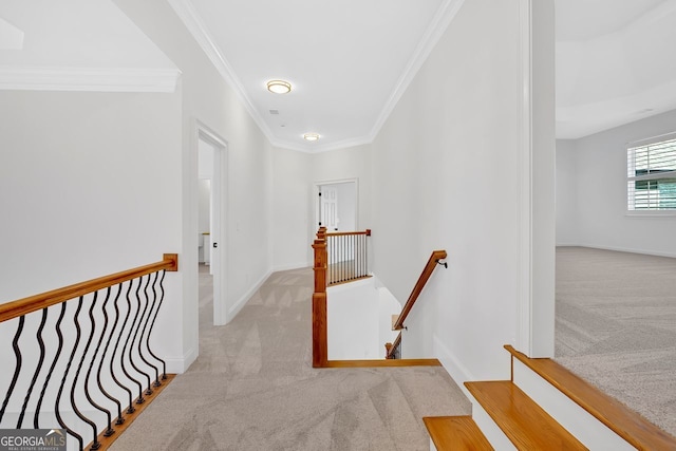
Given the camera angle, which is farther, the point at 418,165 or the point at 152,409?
the point at 418,165

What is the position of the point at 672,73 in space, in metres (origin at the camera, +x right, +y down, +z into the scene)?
(4.02, -1.83, 3.31)

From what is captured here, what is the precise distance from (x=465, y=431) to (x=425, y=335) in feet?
5.49

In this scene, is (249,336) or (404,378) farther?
(249,336)

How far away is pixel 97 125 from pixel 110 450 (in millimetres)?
2403

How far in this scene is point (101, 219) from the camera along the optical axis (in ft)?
7.79

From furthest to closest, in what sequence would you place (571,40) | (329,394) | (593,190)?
(593,190) → (571,40) → (329,394)

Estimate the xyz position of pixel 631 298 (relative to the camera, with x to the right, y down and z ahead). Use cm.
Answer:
(231, 57, 217)

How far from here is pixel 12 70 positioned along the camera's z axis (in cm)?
229

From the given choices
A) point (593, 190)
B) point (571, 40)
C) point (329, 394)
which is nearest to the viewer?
point (329, 394)

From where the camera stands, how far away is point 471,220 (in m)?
2.04

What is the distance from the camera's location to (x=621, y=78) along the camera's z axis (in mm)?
3529

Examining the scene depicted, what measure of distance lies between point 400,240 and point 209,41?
3280mm

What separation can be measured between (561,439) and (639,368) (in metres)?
0.53

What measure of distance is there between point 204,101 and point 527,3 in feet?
8.71

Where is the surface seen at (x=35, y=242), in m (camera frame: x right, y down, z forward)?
(-2.60, 0.15, 2.36)

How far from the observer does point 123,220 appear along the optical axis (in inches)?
93.1

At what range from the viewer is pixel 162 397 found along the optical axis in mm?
1994

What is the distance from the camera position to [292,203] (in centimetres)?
656

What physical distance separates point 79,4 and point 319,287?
101 inches

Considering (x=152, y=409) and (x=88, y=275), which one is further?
(x=88, y=275)

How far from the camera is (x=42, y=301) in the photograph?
1.33m

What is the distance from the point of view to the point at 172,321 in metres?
2.37
